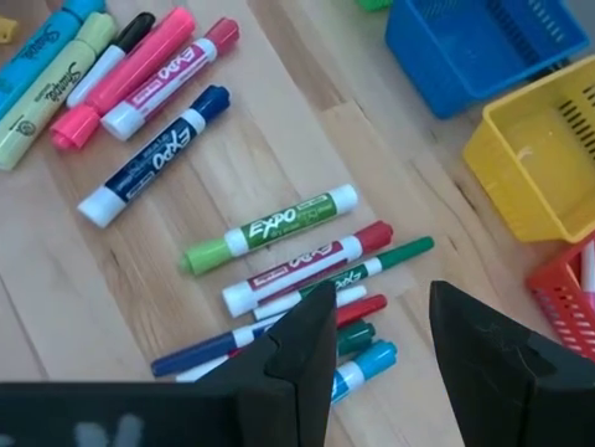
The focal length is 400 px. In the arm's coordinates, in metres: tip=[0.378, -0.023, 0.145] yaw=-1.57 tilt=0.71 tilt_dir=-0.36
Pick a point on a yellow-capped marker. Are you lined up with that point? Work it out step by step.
Yellow-capped marker: pixel (0, 150)
Going straight down, the gripper lands at: (288, 323)
Gap right in the picture ≈ -0.170 m
Gap up in the picture ≈ 0.090 m
Picture right, in the arm's axes = (cos(yaw), sin(yaw)) = (cos(-1.57), sin(-1.57)) = (0.001, -1.000)
Picture up, in the arm's axes = (-sin(yaw), cos(yaw)) = (1.000, 0.001)
Move = gap right * picture right + gap up * picture up = -0.170 * (0.001, -1.000) + 0.090 * (1.000, 0.001) = (0.090, 0.170) m
Goal = tip + move = (0.378, -0.023) + (0.090, 0.170) = (0.468, 0.147) m
Distance to move = sqrt(0.090^2 + 0.170^2) = 0.192 m
Lined up (within 0.02 m)? 0.192 >= 0.02, so no
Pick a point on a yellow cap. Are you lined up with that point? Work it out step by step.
Yellow cap: pixel (97, 32)
Going straight down, the gripper lands at: (288, 323)
Gap right in the picture ≈ -0.137 m
Gap up in the picture ≈ 0.182 m
Picture right, in the arm's axes = (cos(yaw), sin(yaw)) = (cos(-1.57), sin(-1.57)) = (0.001, -1.000)
Picture up, in the arm's axes = (-sin(yaw), cos(yaw)) = (1.000, 0.001)
Move = gap right * picture right + gap up * picture up = -0.137 * (0.001, -1.000) + 0.182 * (1.000, 0.001) = (0.182, 0.137) m
Goal = tip + move = (0.378, -0.023) + (0.182, 0.137) = (0.560, 0.114) m
Distance to move = sqrt(0.182^2 + 0.137^2) = 0.228 m
Lined up (within 0.02 m)? 0.228 >= 0.02, so no
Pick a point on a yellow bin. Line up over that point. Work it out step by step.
Yellow bin: pixel (568, 153)
Going straight down, the gripper lands at: (288, 323)
Gap right in the picture ≈ 0.251 m
Gap up in the picture ≈ 0.158 m
Picture right, in the arm's axes = (cos(yaw), sin(yaw)) = (cos(-1.57), sin(-1.57)) = (0.001, -1.000)
Picture up, in the arm's axes = (-sin(yaw), cos(yaw)) = (1.000, 0.001)
Move = gap right * picture right + gap up * picture up = 0.251 * (0.001, -1.000) + 0.158 * (1.000, 0.001) = (0.158, -0.251) m
Goal = tip + move = (0.378, -0.023) + (0.158, -0.251) = (0.536, -0.274) m
Distance to move = sqrt(0.158^2 + (-0.251)^2) = 0.297 m
Lined up before moving (within 0.02 m)? 0.297 >= 0.02, so no
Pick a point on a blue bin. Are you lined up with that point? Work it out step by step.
Blue bin: pixel (471, 45)
Going straight down, the gripper lands at: (288, 323)
Gap right in the picture ≈ 0.161 m
Gap up in the picture ≈ 0.258 m
Picture right, in the arm's axes = (cos(yaw), sin(yaw)) = (cos(-1.57), sin(-1.57)) = (0.001, -1.000)
Picture up, in the arm's axes = (-sin(yaw), cos(yaw)) = (1.000, 0.001)
Move = gap right * picture right + gap up * picture up = 0.161 * (0.001, -1.000) + 0.258 * (1.000, 0.001) = (0.258, -0.161) m
Goal = tip + move = (0.378, -0.023) + (0.258, -0.161) = (0.636, -0.184) m
Distance to move = sqrt(0.258^2 + (-0.161)^2) = 0.304 m
Lined up (within 0.02 m)? 0.304 >= 0.02, so no
